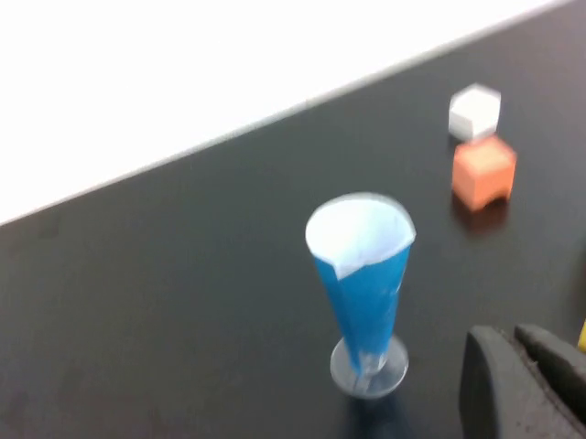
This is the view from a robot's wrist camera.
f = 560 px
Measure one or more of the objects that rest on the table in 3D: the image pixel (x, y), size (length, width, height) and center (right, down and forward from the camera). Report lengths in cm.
1. blue glass: [360, 244]; [5.6, 5.5, 13.2]; [4.5, 5.5, 34.9] cm

